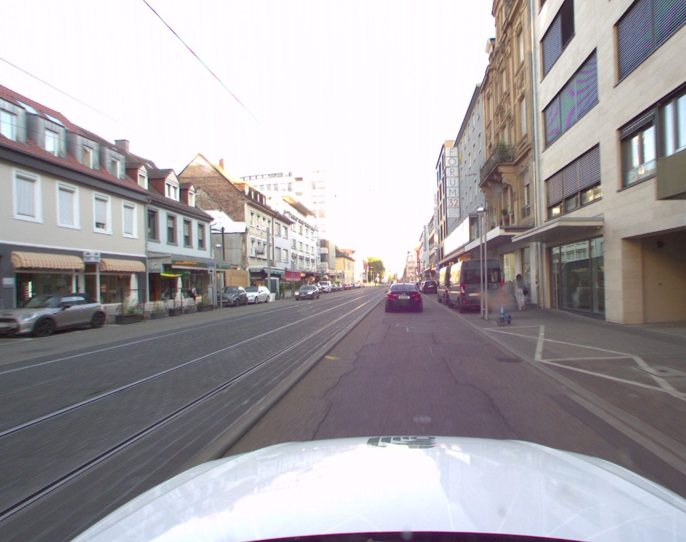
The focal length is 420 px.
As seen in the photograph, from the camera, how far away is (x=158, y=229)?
30.4 meters

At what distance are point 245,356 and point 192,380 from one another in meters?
1.95

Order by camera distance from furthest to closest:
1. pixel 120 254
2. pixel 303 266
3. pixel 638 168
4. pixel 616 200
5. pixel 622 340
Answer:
pixel 303 266, pixel 120 254, pixel 616 200, pixel 638 168, pixel 622 340

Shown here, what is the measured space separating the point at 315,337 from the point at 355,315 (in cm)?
699

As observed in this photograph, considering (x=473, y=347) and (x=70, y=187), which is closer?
(x=473, y=347)

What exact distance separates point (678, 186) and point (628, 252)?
212 inches

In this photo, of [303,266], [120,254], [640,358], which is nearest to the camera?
[640,358]

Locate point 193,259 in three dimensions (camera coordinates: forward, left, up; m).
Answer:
(31.21, 10.30, 0.77)

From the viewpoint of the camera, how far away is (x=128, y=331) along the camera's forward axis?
55.7 ft

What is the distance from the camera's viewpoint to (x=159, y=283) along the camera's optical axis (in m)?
30.2

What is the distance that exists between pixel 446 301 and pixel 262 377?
20.4 metres

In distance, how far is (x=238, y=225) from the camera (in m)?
46.3

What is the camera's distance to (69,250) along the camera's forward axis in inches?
892

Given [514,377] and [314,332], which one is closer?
[514,377]

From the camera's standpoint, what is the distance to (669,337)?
9.00 metres

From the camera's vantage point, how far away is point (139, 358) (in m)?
9.15

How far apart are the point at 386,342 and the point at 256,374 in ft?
14.4

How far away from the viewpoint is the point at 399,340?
11.2 meters

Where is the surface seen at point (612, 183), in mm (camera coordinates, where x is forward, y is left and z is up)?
(12097, -8451, 2699)

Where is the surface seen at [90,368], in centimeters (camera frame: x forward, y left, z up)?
(834, 456, -178)

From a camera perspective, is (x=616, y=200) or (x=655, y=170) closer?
(x=655, y=170)

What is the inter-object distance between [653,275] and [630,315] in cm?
147

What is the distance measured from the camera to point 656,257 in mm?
11679
